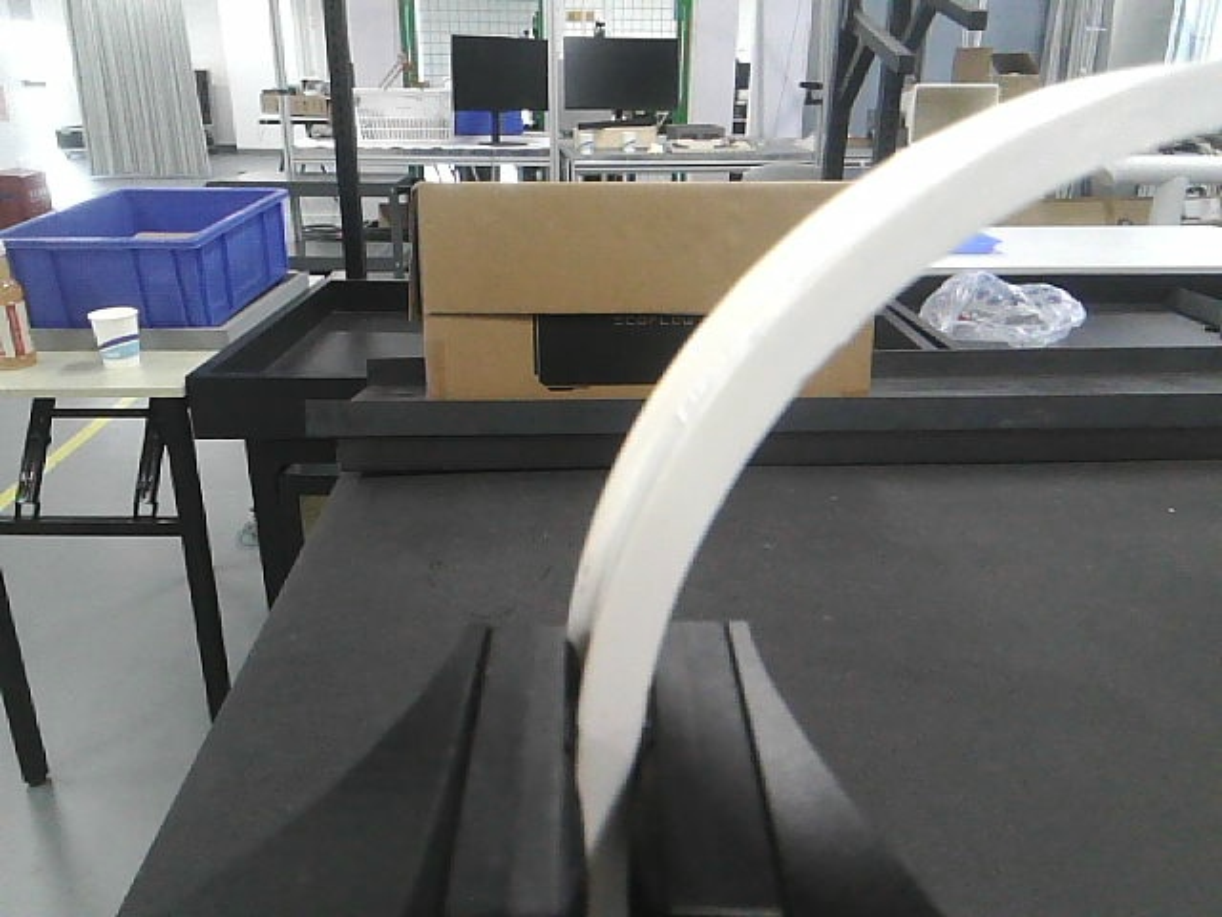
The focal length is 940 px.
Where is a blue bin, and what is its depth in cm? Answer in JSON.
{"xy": [144, 249], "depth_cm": 142.4}
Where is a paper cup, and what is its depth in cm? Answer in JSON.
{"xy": [113, 337], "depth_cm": 136.5}
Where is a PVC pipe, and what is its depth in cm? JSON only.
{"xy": [764, 325], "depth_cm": 8.5}
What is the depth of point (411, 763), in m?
0.082
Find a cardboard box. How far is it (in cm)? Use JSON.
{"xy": [650, 268], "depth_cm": 91.8}
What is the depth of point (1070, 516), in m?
0.869
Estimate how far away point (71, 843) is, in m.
1.409
